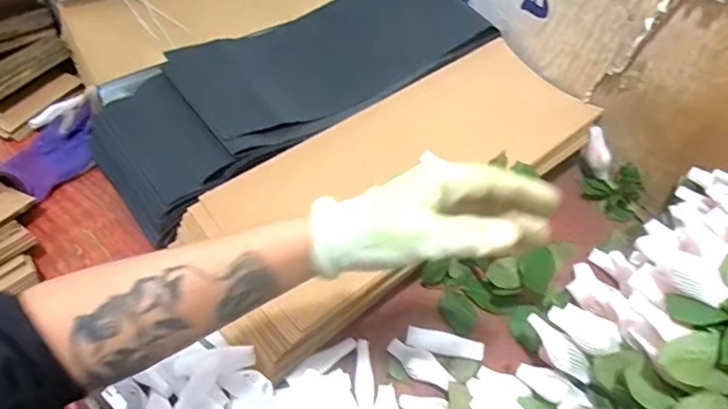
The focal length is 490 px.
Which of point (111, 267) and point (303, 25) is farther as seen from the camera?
point (303, 25)

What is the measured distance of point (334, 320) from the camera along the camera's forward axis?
1.749 ft

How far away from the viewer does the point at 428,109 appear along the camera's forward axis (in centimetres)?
73.2

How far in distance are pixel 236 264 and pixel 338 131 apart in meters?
0.39

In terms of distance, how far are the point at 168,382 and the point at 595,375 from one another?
440 millimetres

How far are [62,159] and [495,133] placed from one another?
64.6cm

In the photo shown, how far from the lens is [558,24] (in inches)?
28.92

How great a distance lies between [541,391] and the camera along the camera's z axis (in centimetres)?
52.3

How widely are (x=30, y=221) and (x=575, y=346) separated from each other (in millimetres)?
721

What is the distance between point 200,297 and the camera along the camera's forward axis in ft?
1.03

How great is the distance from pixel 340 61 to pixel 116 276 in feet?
2.02

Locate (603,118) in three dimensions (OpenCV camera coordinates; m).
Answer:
(0.361, -0.130, 0.739)

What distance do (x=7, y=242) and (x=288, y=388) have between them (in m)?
0.41

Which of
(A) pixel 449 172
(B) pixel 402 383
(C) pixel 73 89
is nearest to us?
(A) pixel 449 172

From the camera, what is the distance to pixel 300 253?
313 mm

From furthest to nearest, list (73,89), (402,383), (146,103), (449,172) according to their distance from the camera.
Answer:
(73,89) > (146,103) > (402,383) > (449,172)

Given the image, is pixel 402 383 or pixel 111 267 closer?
pixel 111 267

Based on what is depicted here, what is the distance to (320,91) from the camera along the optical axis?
32.87 inches

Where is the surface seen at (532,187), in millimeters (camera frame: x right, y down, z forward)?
(105, -11, 305)

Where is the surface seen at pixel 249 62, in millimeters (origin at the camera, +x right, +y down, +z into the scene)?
(-177, -220, 756)

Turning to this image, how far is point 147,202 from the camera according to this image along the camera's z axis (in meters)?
0.70

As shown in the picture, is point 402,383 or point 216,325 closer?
point 216,325

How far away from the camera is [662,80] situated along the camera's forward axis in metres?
0.64
